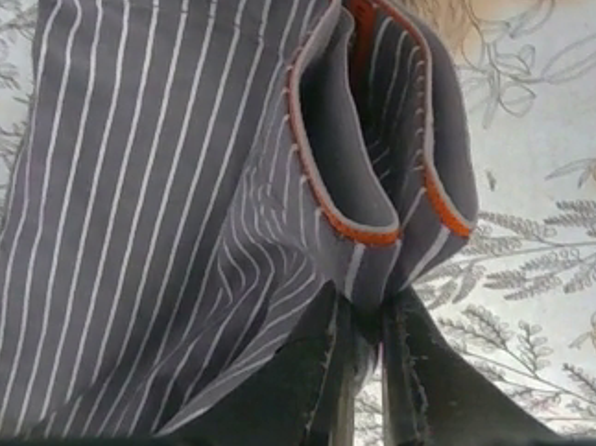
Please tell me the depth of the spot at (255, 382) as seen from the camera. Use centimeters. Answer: 9.5 centimeters
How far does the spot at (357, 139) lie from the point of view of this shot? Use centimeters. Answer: 14.7 centimeters
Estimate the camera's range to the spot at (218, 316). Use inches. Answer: 9.8 inches
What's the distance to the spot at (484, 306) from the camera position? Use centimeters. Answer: 25.0 centimeters
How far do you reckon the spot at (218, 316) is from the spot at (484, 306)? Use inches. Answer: 3.3 inches
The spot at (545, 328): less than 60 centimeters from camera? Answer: yep
